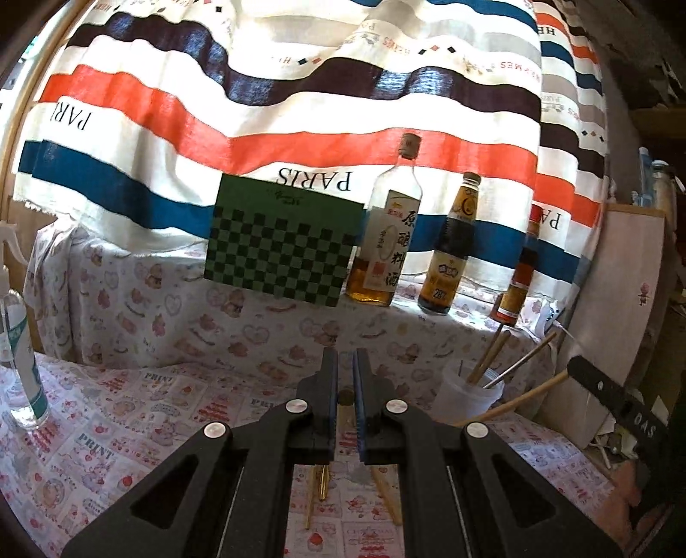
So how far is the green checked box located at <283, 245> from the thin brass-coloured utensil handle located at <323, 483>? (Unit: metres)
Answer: Approx. 0.267 m
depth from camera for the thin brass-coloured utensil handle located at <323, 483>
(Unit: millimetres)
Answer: Approx. 214 mm
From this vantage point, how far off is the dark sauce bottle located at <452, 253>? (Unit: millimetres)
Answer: Approx. 395 mm
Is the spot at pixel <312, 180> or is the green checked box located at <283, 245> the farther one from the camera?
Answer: The spot at pixel <312, 180>
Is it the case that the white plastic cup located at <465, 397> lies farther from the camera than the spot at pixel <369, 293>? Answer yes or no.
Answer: No
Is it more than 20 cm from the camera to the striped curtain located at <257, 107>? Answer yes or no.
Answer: Yes
